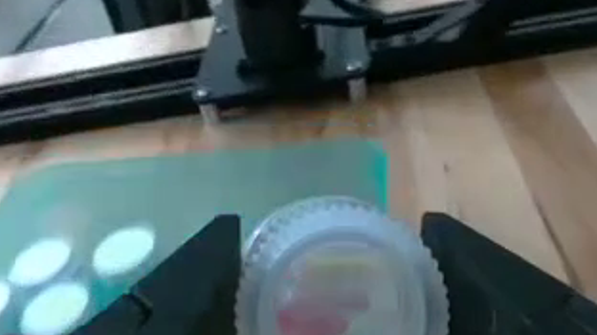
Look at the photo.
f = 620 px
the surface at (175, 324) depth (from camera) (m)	0.07
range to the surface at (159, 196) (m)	0.28
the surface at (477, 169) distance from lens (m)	0.35
